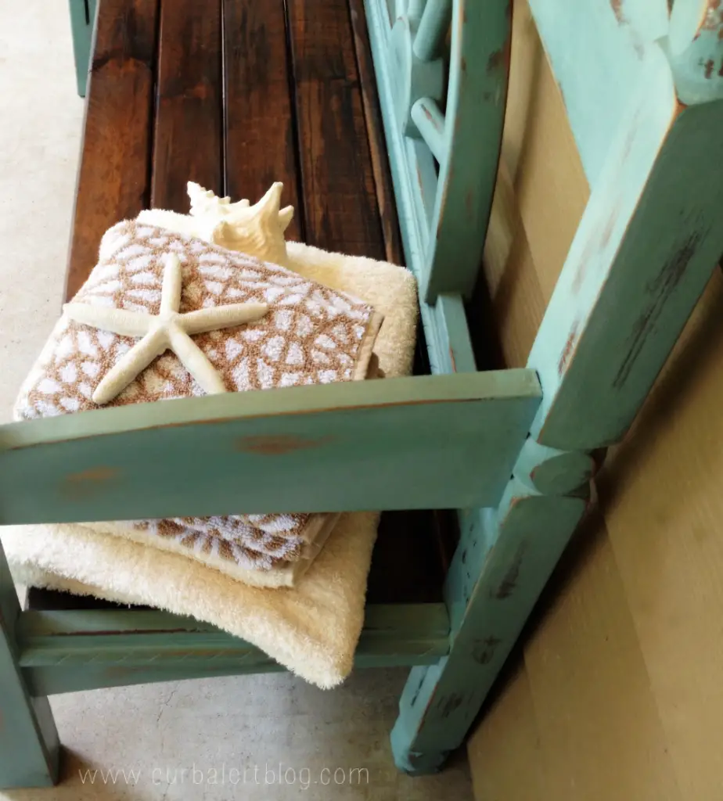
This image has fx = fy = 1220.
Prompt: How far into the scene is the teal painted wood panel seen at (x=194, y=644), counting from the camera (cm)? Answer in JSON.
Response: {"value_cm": 119.2}

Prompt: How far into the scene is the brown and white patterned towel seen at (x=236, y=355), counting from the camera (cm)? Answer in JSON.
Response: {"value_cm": 109.6}

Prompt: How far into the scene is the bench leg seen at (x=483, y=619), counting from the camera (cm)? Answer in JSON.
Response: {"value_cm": 116.6}

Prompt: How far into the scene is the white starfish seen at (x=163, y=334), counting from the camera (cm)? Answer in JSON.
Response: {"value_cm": 109.1}

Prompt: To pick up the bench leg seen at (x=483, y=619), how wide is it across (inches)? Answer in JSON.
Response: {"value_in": 3.0}

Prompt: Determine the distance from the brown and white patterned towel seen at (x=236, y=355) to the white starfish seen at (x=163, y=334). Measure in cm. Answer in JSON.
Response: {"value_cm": 6.8}

